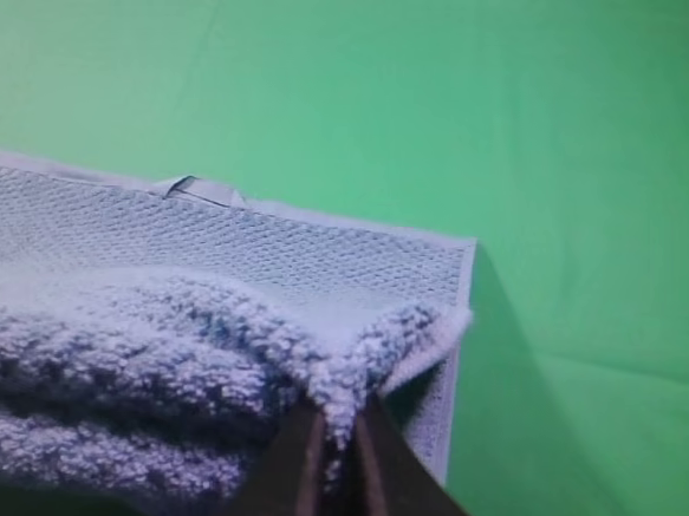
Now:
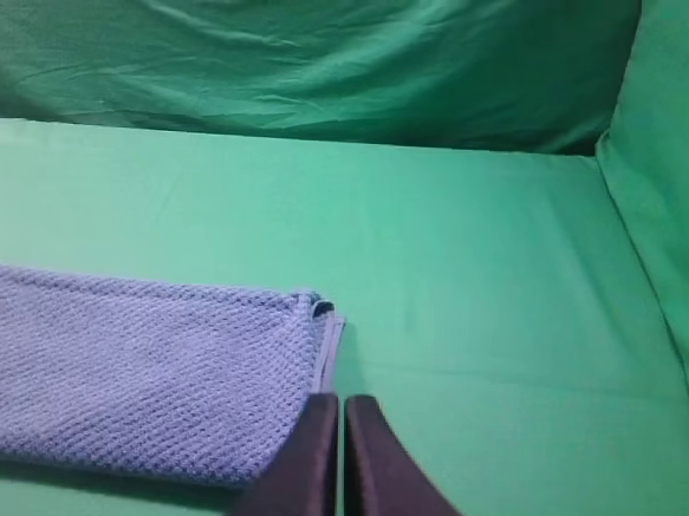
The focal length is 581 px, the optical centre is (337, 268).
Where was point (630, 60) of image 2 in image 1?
out of view
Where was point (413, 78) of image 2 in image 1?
out of view
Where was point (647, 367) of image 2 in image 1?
out of view
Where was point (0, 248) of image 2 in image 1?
out of view
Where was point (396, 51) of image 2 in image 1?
out of view
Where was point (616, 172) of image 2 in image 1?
out of view
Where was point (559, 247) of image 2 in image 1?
out of view
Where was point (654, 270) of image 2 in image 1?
out of view
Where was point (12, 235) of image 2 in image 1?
out of view
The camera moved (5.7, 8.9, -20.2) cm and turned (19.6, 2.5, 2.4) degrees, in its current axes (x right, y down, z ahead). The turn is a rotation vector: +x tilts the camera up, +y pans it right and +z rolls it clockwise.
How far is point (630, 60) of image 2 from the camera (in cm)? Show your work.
In image 1: out of view, so can't triangulate
Depth by eye ≈ 67.0 cm
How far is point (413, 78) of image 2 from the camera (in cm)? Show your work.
In image 1: out of view, so can't triangulate
Depth by eye ≈ 74.7 cm
